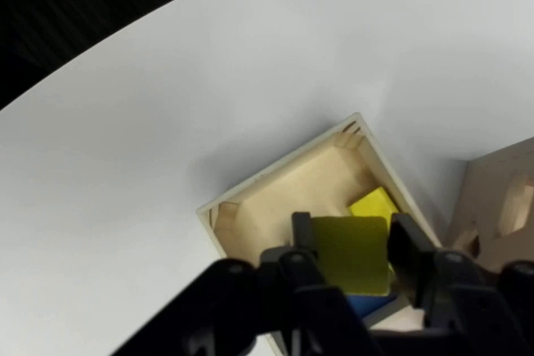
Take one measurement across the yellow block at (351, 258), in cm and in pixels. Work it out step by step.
Real size ≈ 3.2 cm
Endpoints: (349, 215), (353, 294)
Size in the image = √((353 - 349)² + (294 - 215)²) = 79 px
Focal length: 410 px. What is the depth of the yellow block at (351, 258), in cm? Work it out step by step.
Depth = focal length · real size / size in the image = 410 · 3.2 / 79 = 16.6 cm
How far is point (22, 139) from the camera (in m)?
0.37
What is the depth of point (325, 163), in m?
0.34
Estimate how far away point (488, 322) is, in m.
0.09
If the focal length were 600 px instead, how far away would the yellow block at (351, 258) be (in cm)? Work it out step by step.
Depth = focal length · real size / size in the image = 600 · 3.2 / 79 = 24.3 cm
